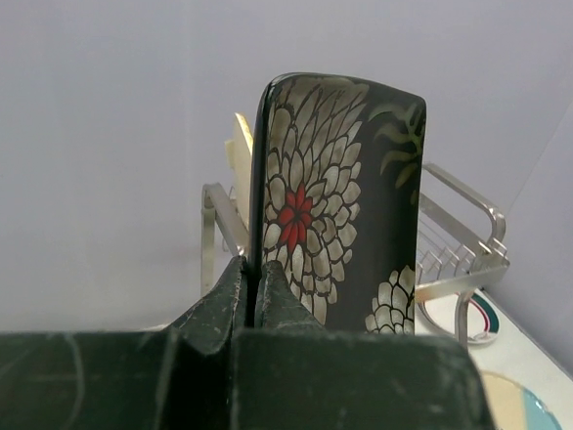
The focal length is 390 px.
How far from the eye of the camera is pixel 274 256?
152 millimetres

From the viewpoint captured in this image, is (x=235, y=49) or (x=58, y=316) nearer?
(x=235, y=49)

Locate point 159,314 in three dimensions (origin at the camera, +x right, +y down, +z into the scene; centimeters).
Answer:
(-27.1, 21.2, 80.6)

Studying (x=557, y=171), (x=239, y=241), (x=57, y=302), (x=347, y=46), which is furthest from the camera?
(x=557, y=171)

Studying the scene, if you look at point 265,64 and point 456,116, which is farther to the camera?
point 456,116

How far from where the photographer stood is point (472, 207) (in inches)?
37.91

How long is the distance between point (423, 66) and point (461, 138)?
0.662ft

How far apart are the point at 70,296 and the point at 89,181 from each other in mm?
250

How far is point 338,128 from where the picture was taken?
6.88 inches

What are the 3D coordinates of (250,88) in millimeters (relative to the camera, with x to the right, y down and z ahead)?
(-57, -201, 614)

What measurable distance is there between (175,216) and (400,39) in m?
0.49

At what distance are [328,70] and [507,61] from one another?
1.239ft

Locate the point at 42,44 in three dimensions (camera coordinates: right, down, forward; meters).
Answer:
(-0.314, -0.220, 0.484)

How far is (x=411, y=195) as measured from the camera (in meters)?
0.24

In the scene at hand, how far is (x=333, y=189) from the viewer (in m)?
0.19

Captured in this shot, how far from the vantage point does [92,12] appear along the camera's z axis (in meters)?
0.49

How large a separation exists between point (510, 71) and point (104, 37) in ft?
2.41

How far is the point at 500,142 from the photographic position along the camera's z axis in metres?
0.87

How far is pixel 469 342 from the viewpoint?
2.878 feet

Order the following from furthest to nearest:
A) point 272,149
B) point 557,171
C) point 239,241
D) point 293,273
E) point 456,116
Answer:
point 557,171 > point 456,116 > point 239,241 > point 293,273 > point 272,149

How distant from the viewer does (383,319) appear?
0.857 ft

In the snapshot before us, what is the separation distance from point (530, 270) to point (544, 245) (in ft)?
0.25
